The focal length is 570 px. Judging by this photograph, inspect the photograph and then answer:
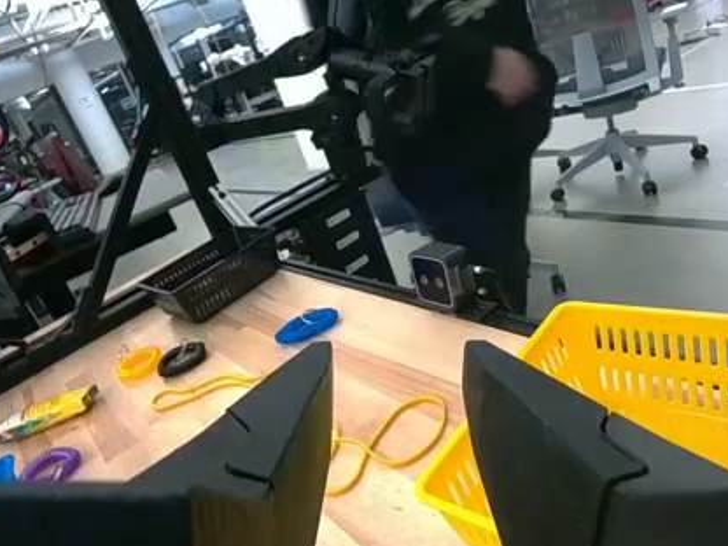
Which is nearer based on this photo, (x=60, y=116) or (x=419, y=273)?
(x=419, y=273)

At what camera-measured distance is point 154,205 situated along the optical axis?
3.508 ft

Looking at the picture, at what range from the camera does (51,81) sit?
4.582m

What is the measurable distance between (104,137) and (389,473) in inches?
203.91

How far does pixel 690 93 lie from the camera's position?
134.23 inches

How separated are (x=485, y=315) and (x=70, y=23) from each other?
5.130 m

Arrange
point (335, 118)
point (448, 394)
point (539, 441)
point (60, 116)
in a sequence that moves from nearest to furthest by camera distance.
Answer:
point (539, 441) < point (448, 394) < point (335, 118) < point (60, 116)

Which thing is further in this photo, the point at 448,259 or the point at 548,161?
the point at 548,161

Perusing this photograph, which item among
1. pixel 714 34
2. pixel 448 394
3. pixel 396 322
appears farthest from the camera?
pixel 714 34

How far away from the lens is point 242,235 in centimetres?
76.5

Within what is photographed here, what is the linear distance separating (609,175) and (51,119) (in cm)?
437.2

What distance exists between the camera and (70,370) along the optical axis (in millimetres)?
651

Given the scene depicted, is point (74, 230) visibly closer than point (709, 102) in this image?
Yes

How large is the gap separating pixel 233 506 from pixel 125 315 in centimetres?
75.4

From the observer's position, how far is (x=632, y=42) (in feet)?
7.674

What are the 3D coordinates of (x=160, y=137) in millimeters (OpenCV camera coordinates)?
(-272, -181, 743)

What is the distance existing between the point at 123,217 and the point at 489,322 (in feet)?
1.669

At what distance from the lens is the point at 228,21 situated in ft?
14.401

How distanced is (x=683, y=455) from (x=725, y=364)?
0.827 ft

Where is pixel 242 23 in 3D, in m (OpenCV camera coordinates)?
(-0.963, -1.973, 4.411)

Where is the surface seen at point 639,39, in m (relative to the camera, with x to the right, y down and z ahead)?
(1.131, -0.960, 2.324)

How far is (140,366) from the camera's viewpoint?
0.577 metres

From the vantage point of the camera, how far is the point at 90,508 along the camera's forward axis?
1.36 inches
